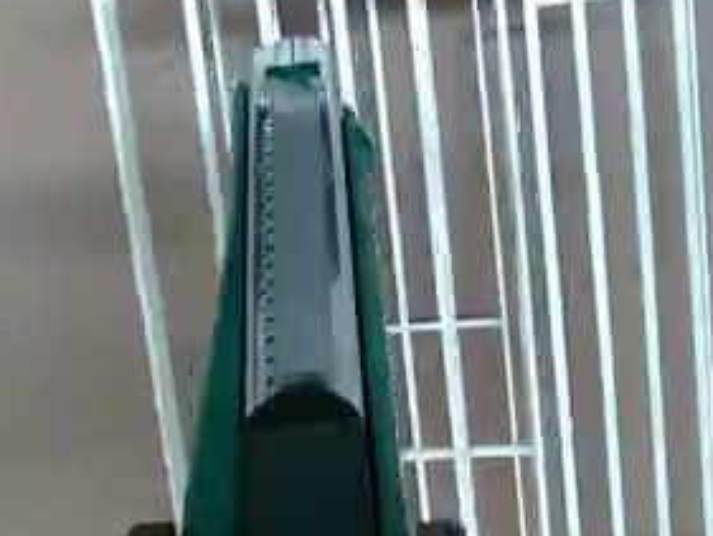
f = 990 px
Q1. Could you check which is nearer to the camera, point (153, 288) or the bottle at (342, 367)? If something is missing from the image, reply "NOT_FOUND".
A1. NOT_FOUND

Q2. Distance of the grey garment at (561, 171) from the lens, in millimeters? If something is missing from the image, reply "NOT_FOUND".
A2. NOT_FOUND

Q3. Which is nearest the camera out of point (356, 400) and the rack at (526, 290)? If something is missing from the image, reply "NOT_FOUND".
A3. The closer one is point (356, 400).

